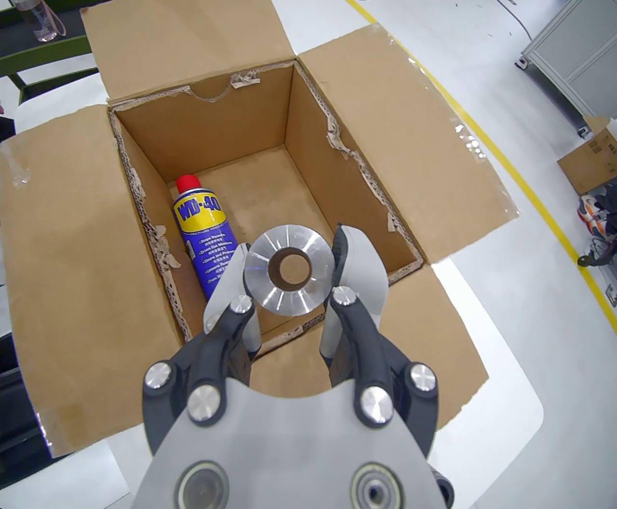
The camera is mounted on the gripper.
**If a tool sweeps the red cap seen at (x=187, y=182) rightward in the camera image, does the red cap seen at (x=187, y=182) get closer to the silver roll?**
Yes

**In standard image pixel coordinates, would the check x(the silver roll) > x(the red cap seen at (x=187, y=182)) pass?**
Yes

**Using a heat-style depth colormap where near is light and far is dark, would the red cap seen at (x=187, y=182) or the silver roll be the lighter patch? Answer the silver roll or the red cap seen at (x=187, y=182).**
The silver roll

